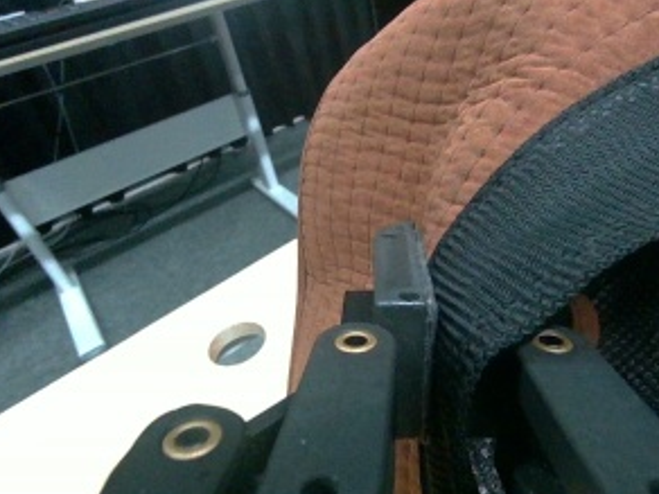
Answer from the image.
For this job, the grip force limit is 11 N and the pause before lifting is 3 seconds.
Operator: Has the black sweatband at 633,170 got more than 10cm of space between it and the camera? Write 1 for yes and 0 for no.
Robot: 0
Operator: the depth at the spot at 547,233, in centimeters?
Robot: The depth of the spot at 547,233 is 7.8cm.
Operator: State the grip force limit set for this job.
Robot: The grip force limit is 11 N.
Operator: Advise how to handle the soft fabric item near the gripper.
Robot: Grip it gently by an edge and lift slowly so the fabric isn't crushed or stretched.
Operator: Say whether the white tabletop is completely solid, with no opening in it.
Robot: No, it has a round hole.
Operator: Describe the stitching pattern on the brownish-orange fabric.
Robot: A quilted grid of stitched lines
